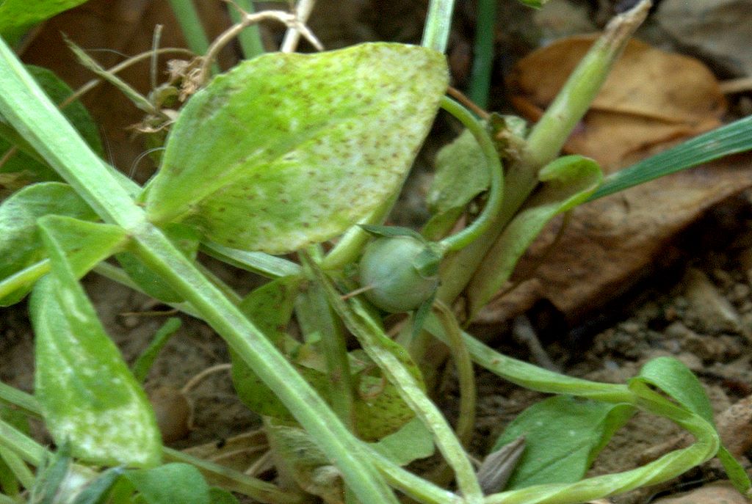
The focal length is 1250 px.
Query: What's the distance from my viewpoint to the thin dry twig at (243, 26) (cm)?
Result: It's roughly 7.2cm from the lens.
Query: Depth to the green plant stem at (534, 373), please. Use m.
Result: Around 0.077m.
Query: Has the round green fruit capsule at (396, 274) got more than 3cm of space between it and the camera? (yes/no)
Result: Yes.
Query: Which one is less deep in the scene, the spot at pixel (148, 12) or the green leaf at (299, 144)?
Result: The green leaf at (299, 144) is closer to the camera.
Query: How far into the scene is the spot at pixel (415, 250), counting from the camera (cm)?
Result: Maybe 6.7cm.
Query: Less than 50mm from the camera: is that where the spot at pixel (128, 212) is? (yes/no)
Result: No.
